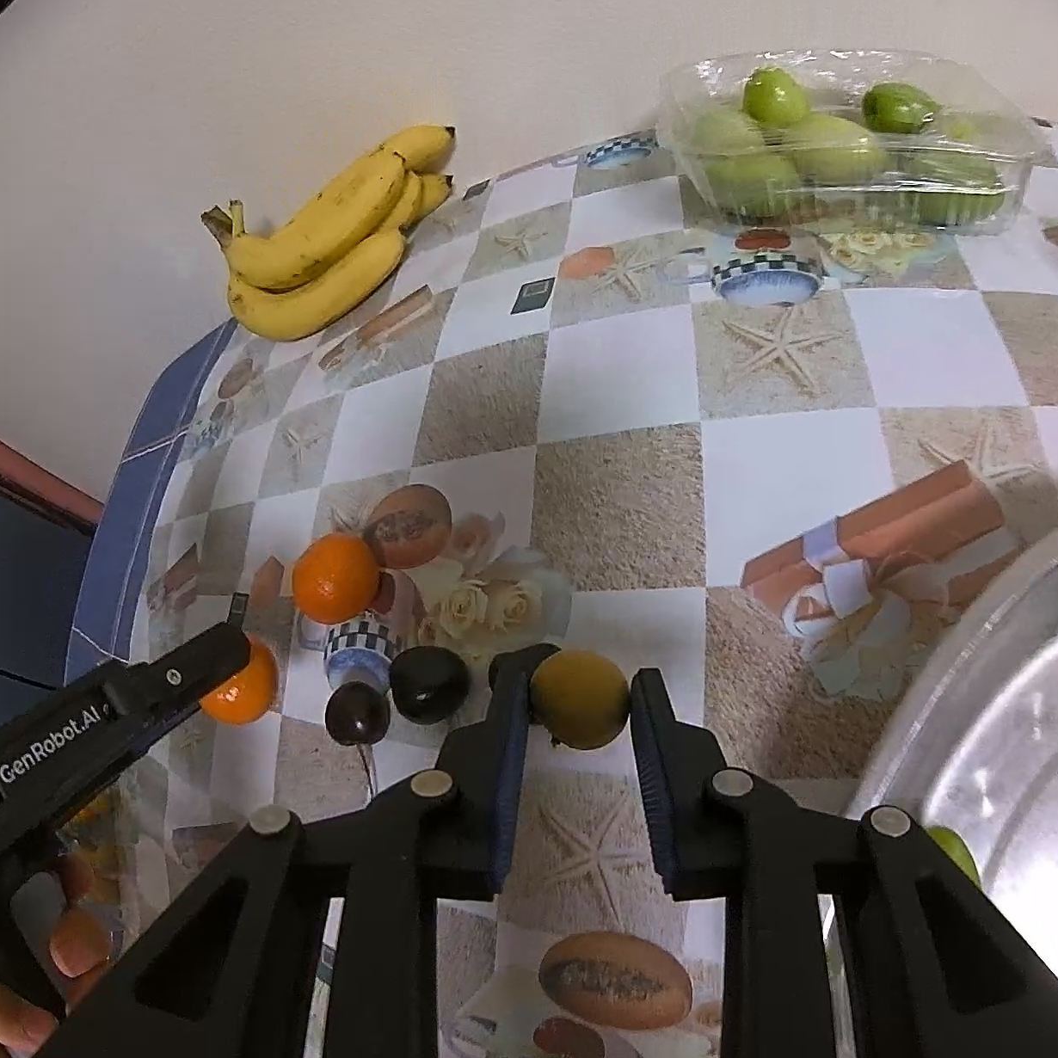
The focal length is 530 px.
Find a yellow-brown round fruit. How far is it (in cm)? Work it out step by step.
Position in the image: (581, 700)
Edges: (579, 648), (579, 750)
Apparent span = 750 - 648 = 102 px
Actual span ≈ 2.6 cm
Depth = focal length × actual span / apparent span = 530 × 2.6 / 102 = 13.5 cm
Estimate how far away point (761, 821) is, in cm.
6.9
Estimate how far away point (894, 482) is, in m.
0.151
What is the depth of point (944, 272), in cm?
16.4
